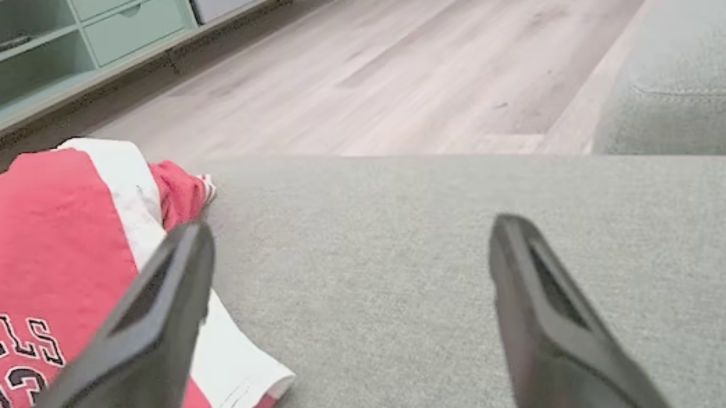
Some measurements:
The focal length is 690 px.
Query: Depth estimate for the low TV cabinet at (77, 31), please. In mm, please. Return JSON.
Result: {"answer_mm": 2139}
Query: Distance of point (355, 319) relative to point (480, 224) (mm)? Return JSON.
Result: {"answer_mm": 93}
Query: The garment at (7, 323) is how far from the camera (mm)? Return JSON.
Result: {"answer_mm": 282}
Query: How far into the scene is point (716, 249), counting from the camera (mm)? Return JSON.
Result: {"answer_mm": 292}
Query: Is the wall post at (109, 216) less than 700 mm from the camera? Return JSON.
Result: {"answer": null}
